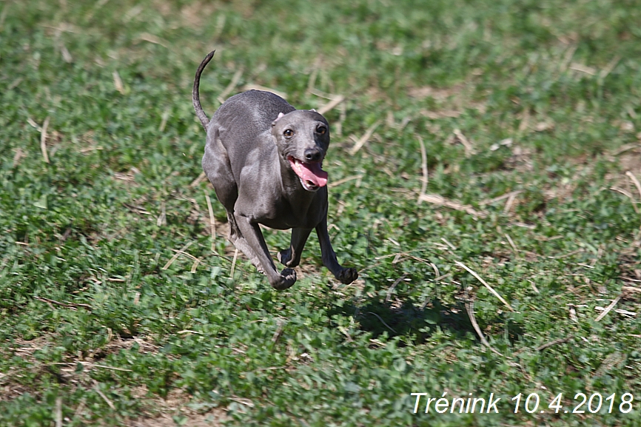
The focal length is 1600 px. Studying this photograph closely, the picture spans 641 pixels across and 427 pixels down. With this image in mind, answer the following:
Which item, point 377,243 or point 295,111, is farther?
point 377,243

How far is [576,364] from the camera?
1041 centimetres

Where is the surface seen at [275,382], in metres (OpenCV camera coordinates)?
(-0.27, 1.02, 9.62)

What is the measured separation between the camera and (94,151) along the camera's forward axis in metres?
14.9

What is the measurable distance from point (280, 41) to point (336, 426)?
40.0 feet

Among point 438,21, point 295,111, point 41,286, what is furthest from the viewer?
point 438,21

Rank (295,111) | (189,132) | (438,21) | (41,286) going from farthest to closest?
(438,21), (189,132), (41,286), (295,111)

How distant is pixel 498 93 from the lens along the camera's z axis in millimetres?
18266

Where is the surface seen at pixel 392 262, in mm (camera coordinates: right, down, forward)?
(554, 375, 12250)

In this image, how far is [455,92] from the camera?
740 inches

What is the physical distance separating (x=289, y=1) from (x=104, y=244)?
10922mm

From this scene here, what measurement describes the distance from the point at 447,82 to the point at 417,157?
3.37 meters

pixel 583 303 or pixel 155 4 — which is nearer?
pixel 583 303

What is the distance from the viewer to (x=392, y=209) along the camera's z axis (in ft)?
45.5

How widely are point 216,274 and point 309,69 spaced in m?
7.73

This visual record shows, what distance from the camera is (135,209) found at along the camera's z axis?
13.4 m

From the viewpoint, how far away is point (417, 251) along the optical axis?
12.6m

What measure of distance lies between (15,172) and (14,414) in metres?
5.44

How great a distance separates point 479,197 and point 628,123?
10.6ft

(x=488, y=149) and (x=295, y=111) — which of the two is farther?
(x=488, y=149)

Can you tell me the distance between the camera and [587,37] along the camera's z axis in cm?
2067

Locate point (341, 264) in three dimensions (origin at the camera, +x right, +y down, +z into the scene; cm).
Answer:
(16, 39, 1224)

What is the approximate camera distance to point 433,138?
16578 mm
